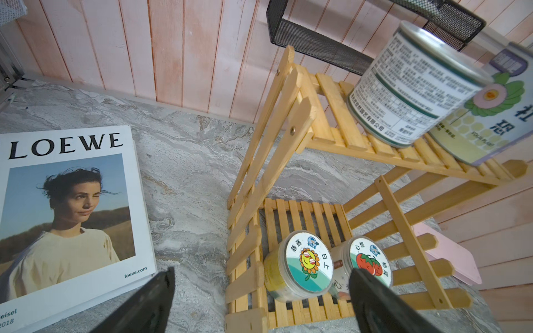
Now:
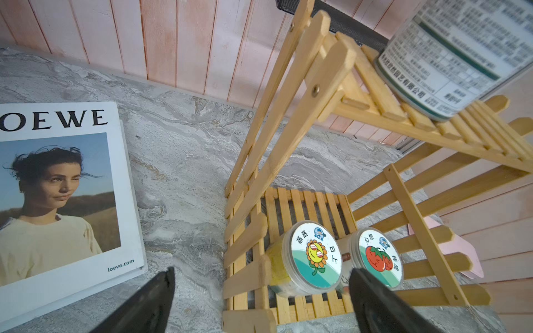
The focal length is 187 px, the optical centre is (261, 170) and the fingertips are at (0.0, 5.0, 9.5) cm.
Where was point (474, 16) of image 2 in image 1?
[410, 74]
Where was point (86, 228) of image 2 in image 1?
[106, 239]
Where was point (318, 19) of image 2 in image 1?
[295, 73]
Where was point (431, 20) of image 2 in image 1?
[383, 73]
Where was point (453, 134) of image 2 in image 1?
[412, 158]
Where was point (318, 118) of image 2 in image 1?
[296, 151]
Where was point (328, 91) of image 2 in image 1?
[300, 133]
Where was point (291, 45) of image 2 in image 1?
[277, 87]
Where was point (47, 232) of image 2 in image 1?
[73, 244]
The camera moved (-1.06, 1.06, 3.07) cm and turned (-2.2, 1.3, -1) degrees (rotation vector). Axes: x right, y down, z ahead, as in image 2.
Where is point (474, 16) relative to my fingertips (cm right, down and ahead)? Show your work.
In image 1: (410, 74)
Lens distortion: small
Corrected for the turn = (410, 74) rotated by (2.2, -1.3, 1) degrees = (408, 69)
Shift in x = 408 − 474 = -66 px
Pixels from centre = 408 − 261 = 147 px
Depth = (focal length × move right − pixels from centre × move ahead) ÷ shift = (187 × (-1.06) − 147 × 3.07) ÷ (-66) = (-198.22 − 451.29) ÷ (-66) = -649.51 ÷ (-66) = 9.8 cm
Right of the camera ≈ 11.2 cm
Down from the camera ≈ -7.6 cm
From the fingertips = (right, down, depth) − fingertips = (11.2, -7.6, 9.8) − (0.0, 5.0, 9.5) = (11.2, -12.6, 0.3) cm
Between the fingers? no
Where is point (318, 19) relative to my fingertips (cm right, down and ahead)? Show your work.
In image 1: (295, 73)
Lens distortion: small
Corrected for the turn = (295, 73) rotated by (2.2, -1.3, 1) degrees = (293, 65)
Shift in y = 65 − 19 = 46 px
Pixels from centre = 65 − 170 = -105 px
Depth = (focal length × move down − pixels from centre × move ahead) ÷ shift = (187 × 1.06 − (-105) × 3.07) ÷ 46 = (198.22 − (-322.35)) ÷ 46 = 520.57 ÷ 46 = 11.3 cm
Right of the camera ≈ 3.4 cm
Down from the camera ≈ -8.6 cm
From the fingertips = (right, down, depth) − fingertips = (3.4, -8.6, 11.3) − (0.0, 5.0, 9.5) = (3.4, -13.6, 1.8) cm
Between the fingers? no
